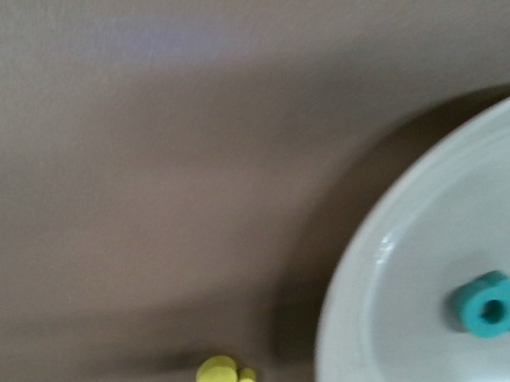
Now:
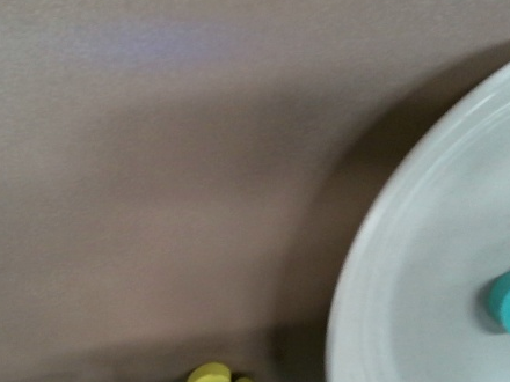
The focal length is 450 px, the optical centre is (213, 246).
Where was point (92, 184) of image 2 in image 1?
[120, 205]
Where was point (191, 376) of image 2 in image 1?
[202, 367]
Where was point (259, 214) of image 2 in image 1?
[262, 231]
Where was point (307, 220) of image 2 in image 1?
[303, 237]
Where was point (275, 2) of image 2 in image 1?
[279, 56]
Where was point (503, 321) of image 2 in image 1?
[465, 322]
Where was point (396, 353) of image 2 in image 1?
[376, 348]
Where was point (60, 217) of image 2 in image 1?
[93, 232]
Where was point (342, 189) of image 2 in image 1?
[333, 211]
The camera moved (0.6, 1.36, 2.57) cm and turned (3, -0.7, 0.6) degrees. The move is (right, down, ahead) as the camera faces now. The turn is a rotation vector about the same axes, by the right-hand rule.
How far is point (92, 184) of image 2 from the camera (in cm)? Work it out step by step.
Same point in image 1: (120, 205)
Lens distortion: small
With the camera's turn undone = (120, 205) rotated by (-3, 0.7, -0.6) degrees = (126, 230)
Disparity in y = 230 − 184 = 46 px
Pixels from centre = 230 − 246 = -16 px
Depth = (focal length × move down − pixels from centre × move ahead) / disparity = (450 × 1.36 − (-16) × 2.57) / 46 = (612 − (-41.12)) / 46 = 653.12 / 46 = 14.2 cm
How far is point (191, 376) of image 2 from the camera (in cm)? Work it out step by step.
Same point in image 1: (202, 367)
Lens distortion: small
With the camera's turn undone = (202, 367) rotated by (-3, 0.7, -0.6) degrees = (209, 393)
Disparity in x = 209 − 191 = 18 px
Pixels from centre = 209 − 213 = -4 px
Depth = (focal length × move right − pixels from centre × move ahead) / disparity = (450 × 0.6 − (-4) × 2.57) / 18 = (270 − (-10.28)) / 18 = 280.28 / 18 = 15.6 cm
